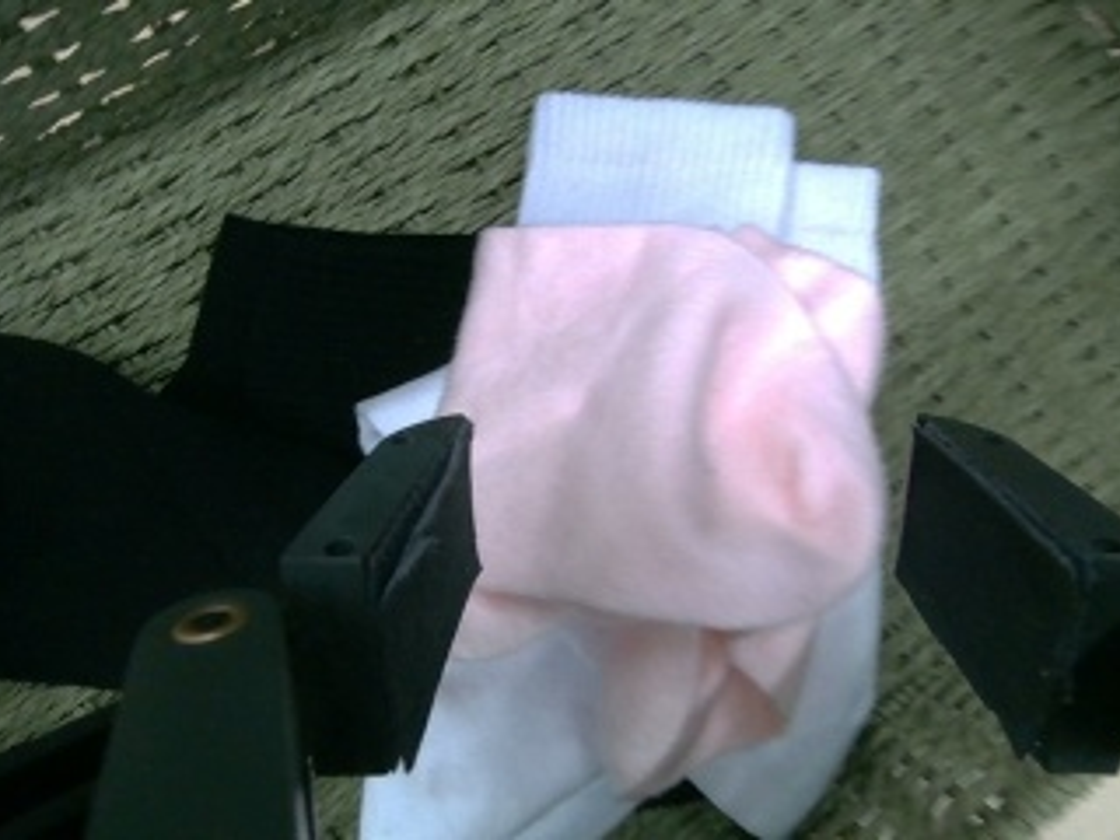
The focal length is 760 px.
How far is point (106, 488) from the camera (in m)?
0.174
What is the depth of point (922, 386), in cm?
22.0
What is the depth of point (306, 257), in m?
0.193
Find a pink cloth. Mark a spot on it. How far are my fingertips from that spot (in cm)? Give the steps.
Where the fingertips would meet: at (681, 470), depth ≈ 11.4 cm
Pink cloth: at (670, 348), depth ≈ 13.9 cm
Forward = object depth − fingertip depth = 13.9 − 11.4 = 2.5 cm
Right of the fingertips ≈ 0.0 cm
Down from the fingertips ≈ -2.1 cm
Distance = √(forward² + right² + down²) = √(2.5² + 0.0² + (-2.1)²) = 3.3 cm
